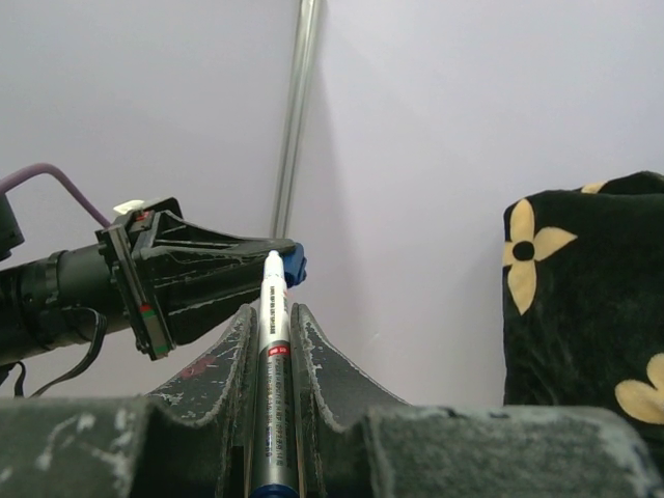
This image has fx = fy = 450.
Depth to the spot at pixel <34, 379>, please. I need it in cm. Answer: 60.8 cm
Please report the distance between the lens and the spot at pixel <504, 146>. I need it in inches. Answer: 30.4 in
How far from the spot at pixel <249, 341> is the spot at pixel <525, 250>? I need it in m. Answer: 0.611 m
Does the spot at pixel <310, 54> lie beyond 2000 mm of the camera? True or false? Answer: false
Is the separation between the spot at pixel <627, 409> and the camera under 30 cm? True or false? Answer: false
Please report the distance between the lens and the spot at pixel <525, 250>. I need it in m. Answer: 0.647 m
